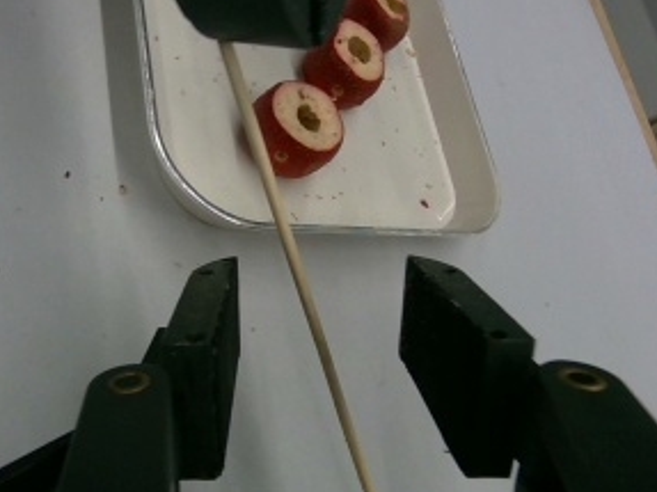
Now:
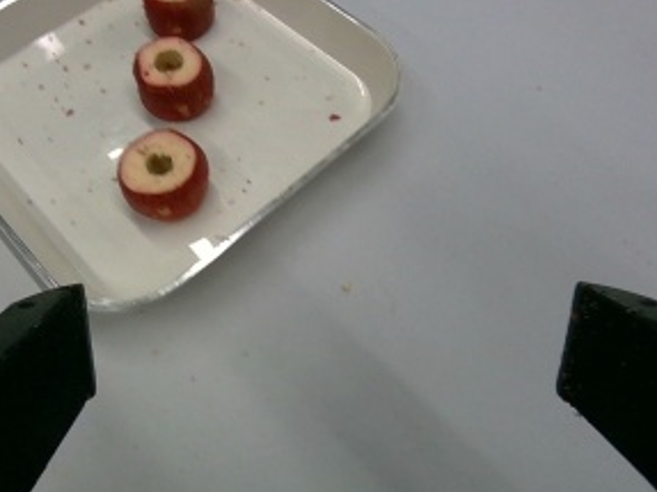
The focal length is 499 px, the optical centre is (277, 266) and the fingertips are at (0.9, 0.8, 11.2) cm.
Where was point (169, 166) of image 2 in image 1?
[314, 127]
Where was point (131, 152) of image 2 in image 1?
[293, 87]
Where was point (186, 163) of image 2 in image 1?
[330, 138]
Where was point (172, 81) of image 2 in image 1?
[353, 66]
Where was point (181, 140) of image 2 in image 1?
[336, 118]
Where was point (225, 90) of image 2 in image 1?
[365, 109]
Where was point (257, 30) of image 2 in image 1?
[409, 89]
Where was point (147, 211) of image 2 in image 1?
[269, 145]
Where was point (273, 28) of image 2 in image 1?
[420, 99]
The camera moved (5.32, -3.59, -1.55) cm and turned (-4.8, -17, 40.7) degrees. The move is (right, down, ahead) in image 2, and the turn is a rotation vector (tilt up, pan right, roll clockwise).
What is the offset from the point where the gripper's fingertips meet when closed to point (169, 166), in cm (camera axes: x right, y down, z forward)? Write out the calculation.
Same point in image 1: (314, 127)
Lens distortion: small
Corrected for the turn = (314, 127) rotated by (4.8, 17, -40.7) degrees = (336, 36)
Shift in x = 336 - 169 = 167 px
Pixels from centre = 336 - 277 = 59 px
Depth = (focal length * move right - pixels from centre * move ahead) / shift = (499 * 5.32 - 59 * (-1.55)) / 167 = (2654.68 - (-91.45)) / 167 = 2746.13 / 167 = 16.4 cm
Right of the camera = (x - centre x) * depth / focal length = (169 - 277) * 16.4 / 499 = -3.5 cm
Down from the camera = (y - centre y) * depth / focal length = (166 - 266) * 16.4 / 499 = -3.3 cm
From the fingertips = (right, down, depth) - fingertips = (-3.5, -3.3, 16.4) - (0.9, 0.8, 11.2) = (-4.4, -4.1, 5.2) cm
Between the fingers? no
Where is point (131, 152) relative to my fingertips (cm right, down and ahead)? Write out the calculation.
Same point in image 1: (293, 87)
Lens distortion: small
Corrected for the turn = (293, 87) rotated by (4.8, 17, -40.7) degrees = (292, 21)
Shift in x = 292 - 131 = 161 px
Pixels from centre = 292 - 277 = 15 px
Depth = (focal length * move right - pixels from centre * move ahead) / shift = (499 * 5.32 - 15 * (-1.55)) / 161 = (2654.68 - (-23.25)) / 161 = 2677.93 / 161 = 16.6 cm
Right of the camera = (x - centre x) * depth / focal length = (131 - 277) * 16.6 / 499 = -4.9 cm
Down from the camera = (y - centre y) * depth / focal length = (152 - 266) * 16.6 / 499 = -3.8 cm
From the fingertips = (right, down, depth) - fingertips = (-4.9, -3.8, 16.6) - (0.9, 0.8, 11.2) = (-5.8, -4.6, 5.4) cm
Between the fingers? no
